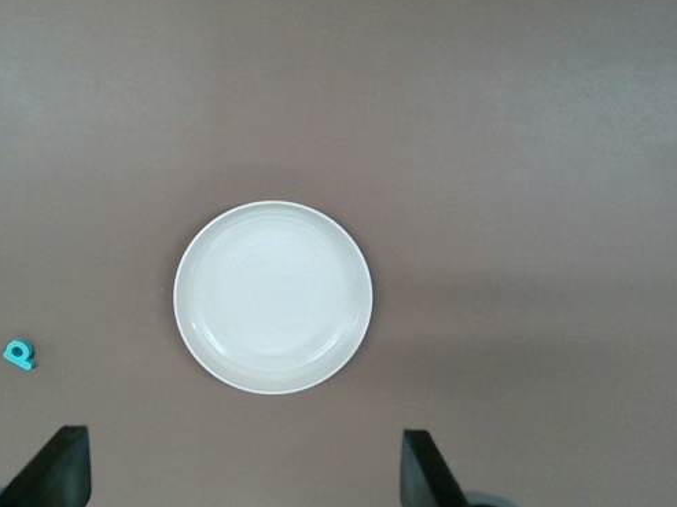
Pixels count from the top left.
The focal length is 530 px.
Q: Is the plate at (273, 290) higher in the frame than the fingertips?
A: yes
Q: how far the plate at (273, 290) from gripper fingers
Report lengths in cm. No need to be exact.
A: 38 cm
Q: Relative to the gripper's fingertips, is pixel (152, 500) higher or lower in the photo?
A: lower
